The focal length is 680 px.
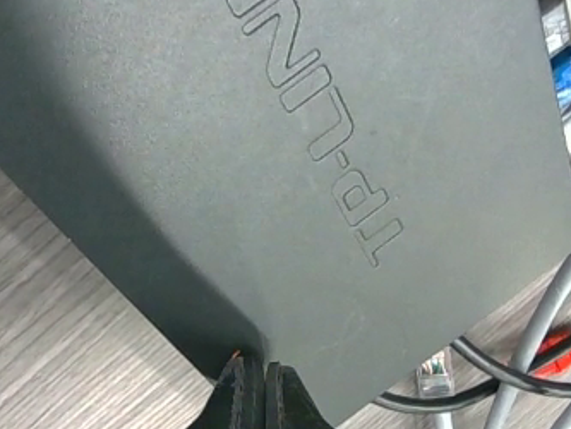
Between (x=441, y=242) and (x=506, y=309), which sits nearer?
(x=441, y=242)

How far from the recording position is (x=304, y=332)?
0.151 metres

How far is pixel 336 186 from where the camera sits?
13.8cm

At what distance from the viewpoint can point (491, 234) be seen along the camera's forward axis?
16.5 centimetres

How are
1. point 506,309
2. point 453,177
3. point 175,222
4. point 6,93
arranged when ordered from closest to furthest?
point 6,93, point 175,222, point 453,177, point 506,309

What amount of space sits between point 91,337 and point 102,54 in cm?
8.3

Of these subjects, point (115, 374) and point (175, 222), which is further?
point (115, 374)

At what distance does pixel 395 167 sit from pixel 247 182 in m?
0.034

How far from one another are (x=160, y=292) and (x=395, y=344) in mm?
66

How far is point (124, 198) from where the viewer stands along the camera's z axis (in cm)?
11.6

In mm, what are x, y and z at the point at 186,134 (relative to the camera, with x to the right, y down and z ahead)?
(-17, -13, 116)

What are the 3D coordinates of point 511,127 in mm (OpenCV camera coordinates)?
(50, -19, 152)

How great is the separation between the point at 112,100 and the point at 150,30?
12 mm

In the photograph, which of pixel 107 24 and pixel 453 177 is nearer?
pixel 107 24

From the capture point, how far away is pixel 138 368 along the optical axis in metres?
0.174

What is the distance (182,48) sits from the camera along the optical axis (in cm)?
10.9

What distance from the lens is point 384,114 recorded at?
5.35 inches

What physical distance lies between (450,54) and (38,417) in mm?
130

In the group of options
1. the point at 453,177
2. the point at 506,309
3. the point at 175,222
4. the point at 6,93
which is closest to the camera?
the point at 6,93

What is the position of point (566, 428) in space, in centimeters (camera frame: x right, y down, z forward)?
(9.0, 6.8, 20.9)

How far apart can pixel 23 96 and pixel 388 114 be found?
6.9cm

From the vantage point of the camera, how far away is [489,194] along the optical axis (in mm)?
159

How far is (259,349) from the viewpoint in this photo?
0.147 meters
